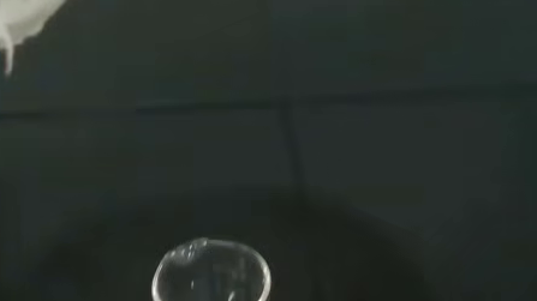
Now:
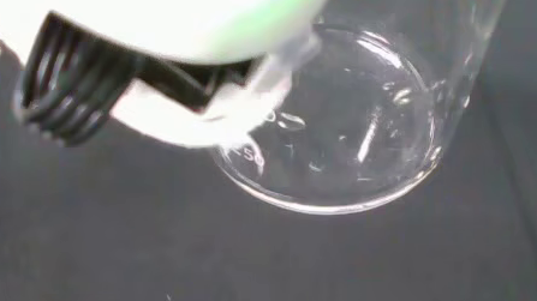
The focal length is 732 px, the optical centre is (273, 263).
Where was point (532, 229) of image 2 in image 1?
[320, 290]
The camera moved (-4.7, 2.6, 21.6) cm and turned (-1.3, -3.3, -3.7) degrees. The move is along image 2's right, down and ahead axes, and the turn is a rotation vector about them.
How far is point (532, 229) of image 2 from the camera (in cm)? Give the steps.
Match in image 1: (320, 290)
Lens distortion: small
Without the rotation = (320, 290) rotated by (1.3, 3.3, 3.7) degrees = (361, 278)
Parallax in x = 361 - 532 = -171 px
Pixels from centre = 361 - 273 = 88 px
Depth = (focal length · move right - pixels from centre · move ahead) / parallax = (732 · (-4.7) - 88 · 21.6) / (-171) = (-3440.4 - 1900.8) / (-171) = -5341.2 / (-171) = 31.2 cm
